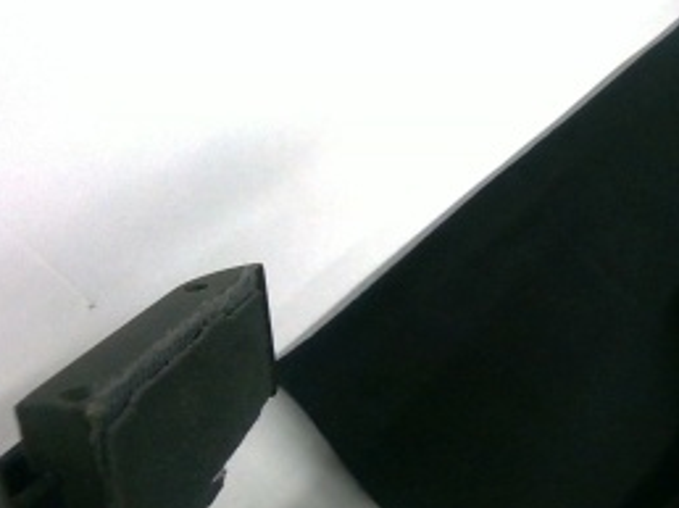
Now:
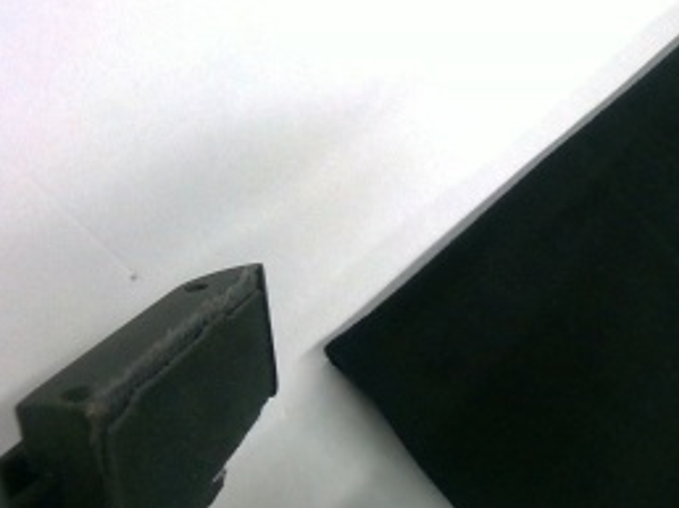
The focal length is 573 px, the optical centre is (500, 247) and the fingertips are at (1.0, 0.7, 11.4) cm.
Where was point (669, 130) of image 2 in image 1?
[605, 158]
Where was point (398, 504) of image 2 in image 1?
out of view
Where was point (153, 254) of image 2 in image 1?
[110, 284]
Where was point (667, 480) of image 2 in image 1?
[586, 485]
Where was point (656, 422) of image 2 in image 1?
[579, 433]
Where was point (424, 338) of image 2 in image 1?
[361, 359]
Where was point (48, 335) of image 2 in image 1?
[10, 362]
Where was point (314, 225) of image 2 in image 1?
[262, 254]
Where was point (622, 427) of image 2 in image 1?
[546, 438]
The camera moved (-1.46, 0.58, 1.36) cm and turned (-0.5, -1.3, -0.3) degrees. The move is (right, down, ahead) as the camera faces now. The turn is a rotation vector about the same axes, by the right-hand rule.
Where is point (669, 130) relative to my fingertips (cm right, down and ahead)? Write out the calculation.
Same point in image 1: (605, 158)
Lens distortion: small
With the camera's turn undone = (605, 158) rotated by (0.5, 1.3, 0.3) degrees = (619, 153)
Disparity in x = 619 - 669 = -50 px
Pixels from centre = 619 - 500 = 119 px
Depth = (focal length * move right - pixels from centre * move ahead) / disparity = (573 * (-1.46) - 119 * 1.36) / (-50) = (-836.58 - 161.84) / (-50) = -998.42 / (-50) = 20.0 cm
Right of the camera = (x - centre x) * depth / focal length = (669 - 500) * 20.0 / 573 = 5.9 cm
Down from the camera = (y - centre y) * depth / focal length = (130 - 247) * 20.0 / 573 = -4.1 cm
From the fingertips = (right, down, depth) - fingertips = (5.9, -4.1, 20.0) - (1.0, 0.7, 11.4) = (4.9, -4.8, 8.6) cm
Between the fingers? no
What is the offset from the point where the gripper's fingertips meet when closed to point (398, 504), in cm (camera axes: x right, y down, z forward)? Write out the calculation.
Same point in image 1: out of view, so can't triangulate
Depth ~ 12.2 cm
Right of the camera = (x - centre x) * depth / focal length = (398 - 500) * 12.2 / 573 = -2.2 cm
Down from the camera = (y - centre y) * depth / focal length = (504 - 247) * 12.2 / 573 = 5.5 cm
From the fingertips = (right, down, depth) - fingertips = (-2.2, 5.5, 12.2) - (1.0, 0.7, 11.4) = (-3.2, 4.8, 0.8) cm
Between the fingers? no
